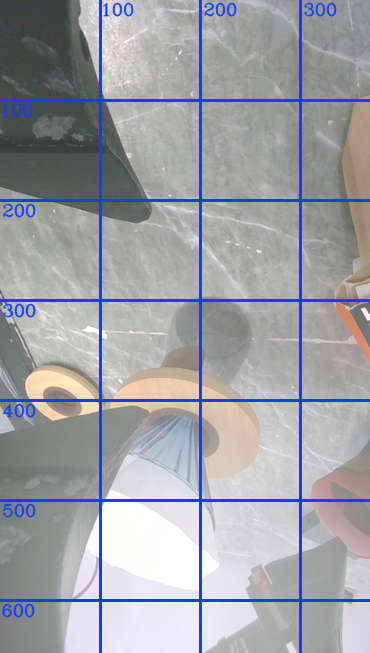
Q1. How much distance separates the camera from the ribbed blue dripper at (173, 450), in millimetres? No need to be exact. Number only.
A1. 212

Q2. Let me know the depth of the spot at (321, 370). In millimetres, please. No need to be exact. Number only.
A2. 367

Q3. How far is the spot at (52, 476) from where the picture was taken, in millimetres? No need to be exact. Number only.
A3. 80

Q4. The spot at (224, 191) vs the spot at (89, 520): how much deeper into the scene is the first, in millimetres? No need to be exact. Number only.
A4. 204

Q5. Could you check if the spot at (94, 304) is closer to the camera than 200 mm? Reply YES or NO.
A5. NO.

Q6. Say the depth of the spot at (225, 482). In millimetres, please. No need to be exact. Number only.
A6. 543

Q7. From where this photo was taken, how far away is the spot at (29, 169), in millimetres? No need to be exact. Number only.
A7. 101

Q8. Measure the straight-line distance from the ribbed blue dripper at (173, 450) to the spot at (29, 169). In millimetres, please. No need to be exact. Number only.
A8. 174

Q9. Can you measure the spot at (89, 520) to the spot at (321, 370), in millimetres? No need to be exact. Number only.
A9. 335

